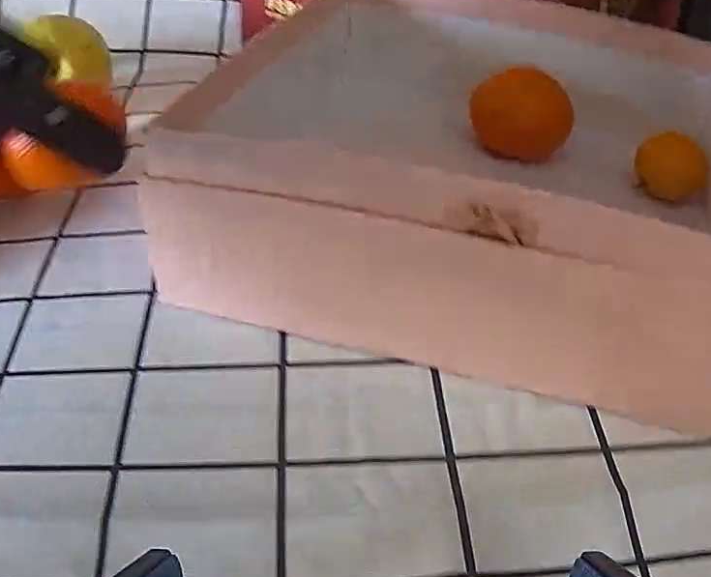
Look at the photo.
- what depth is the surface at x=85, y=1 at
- Looks like 15.6 inches.
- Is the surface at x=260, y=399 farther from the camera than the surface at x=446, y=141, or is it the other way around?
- My answer is the surface at x=446, y=141.
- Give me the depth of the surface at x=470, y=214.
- The camera is 7.4 inches from the surface at x=470, y=214.
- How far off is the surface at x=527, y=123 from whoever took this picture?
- I'd say 12.2 inches.
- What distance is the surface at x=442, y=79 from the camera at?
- Looks like 14.0 inches.
